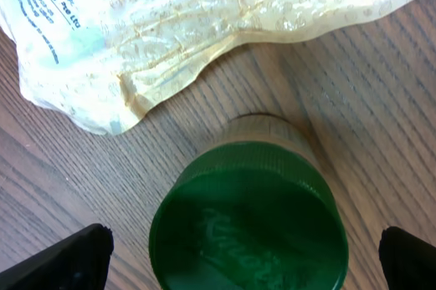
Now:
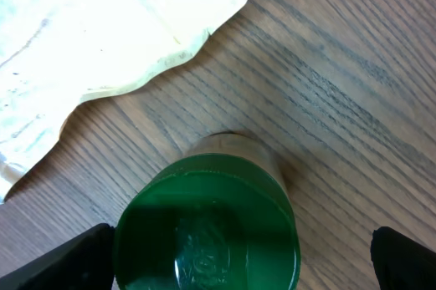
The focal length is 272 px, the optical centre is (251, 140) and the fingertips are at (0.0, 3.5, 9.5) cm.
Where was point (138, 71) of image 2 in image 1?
[308, 20]
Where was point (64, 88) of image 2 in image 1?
[217, 22]
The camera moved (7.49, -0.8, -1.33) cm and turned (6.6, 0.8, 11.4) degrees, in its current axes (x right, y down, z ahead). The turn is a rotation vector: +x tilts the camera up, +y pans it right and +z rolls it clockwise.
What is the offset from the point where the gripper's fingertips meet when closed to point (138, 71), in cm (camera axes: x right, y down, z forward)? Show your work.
Match in image 1: (308, 20)
Lens distortion: small
With the camera's turn undone = (308, 20) rotated by (-6.6, -0.8, -11.4) degrees = (281, 48)
Parallax in x = 281 - 138 = 143 px
Pixels from centre = 281 - 251 = 30 px
Depth = (focal length × move right - pixels from centre × move ahead) / parallax = (272 × 7.49 - 30 × (-1.33)) / 143 = (2037.28 - (-39.9)) / 143 = 2077.18 / 143 = 14.5 cm
Right of the camera = (x - centre x) × depth / focal length = (138 - 251) × 14.5 / 272 = -6.0 cm
Down from the camera = (y - centre y) × depth / focal length = (71 - 140) × 14.5 / 272 = -3.7 cm
Offset = (right, down, depth) - fingertips = (-6.0, -3.7, 14.5) - (0.0, 3.5, 9.5) = (-6.0, -7.2, 5.0) cm
Would closing now pinch that exact spot? no
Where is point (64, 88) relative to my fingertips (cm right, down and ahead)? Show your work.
Match in image 1: (217, 22)
Lens distortion: small
With the camera's turn undone = (217, 22) rotated by (-6.6, -0.8, -11.4) degrees = (196, 66)
Parallax in x = 196 - 64 = 132 px
Pixels from centre = 196 - 251 = -55 px
Depth = (focal length × move right - pixels from centre × move ahead) / parallax = (272 × 7.49 - (-55) × (-1.33)) / 132 = (2037.28 - 73.15) / 132 = 1964.13 / 132 = 14.9 cm
Right of the camera ≈ -10.4 cm
Down from the camera ≈ -2.9 cm
Offset = (right, down, depth) - fingertips = (-10.4, -2.9, 14.9) - (0.0, 3.5, 9.5) = (-10.4, -6.4, 5.4) cm
Would closing now pinch that exact spot? no
